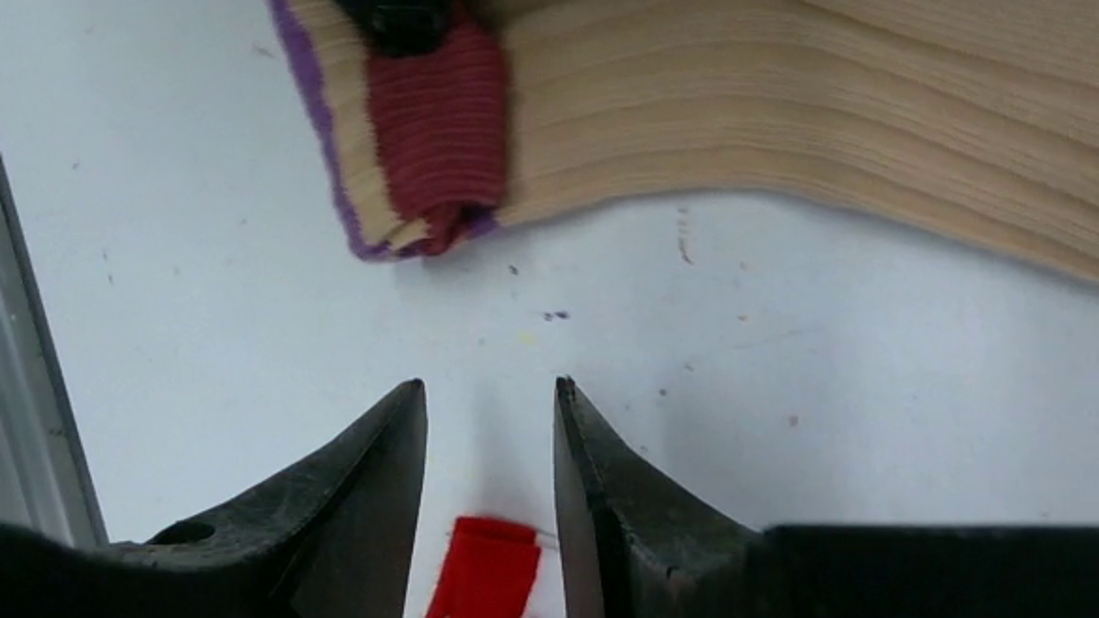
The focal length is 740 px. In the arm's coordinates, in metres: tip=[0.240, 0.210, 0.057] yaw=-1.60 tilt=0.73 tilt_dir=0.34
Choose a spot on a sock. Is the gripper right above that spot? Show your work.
Sock: at (859, 36)
Spot straight below the gripper: (553, 344)
Offset right in the image ≈ 0.069 m
Offset up in the image ≈ 0.074 m
Image right, in the arm's axes = (cos(yaw), sin(yaw)) = (cos(-1.60), sin(-1.60)) = (-0.029, -1.000)
Image up, in the arm's axes = (-sin(yaw), cos(yaw)) = (1.000, -0.029)
Move = offset right × image right + offset up × image up = 0.069 × (-0.029, -1.000) + 0.074 × (1.000, -0.029) = (0.072, -0.071) m
Target = tip + move = (0.240, 0.210) + (0.072, -0.071) = (0.312, 0.139) m
Length of the move = √(0.072² + (-0.071)²) = 0.101 m
Lined up (within 0.02 m)? 0.101 ≥ 0.02, so no
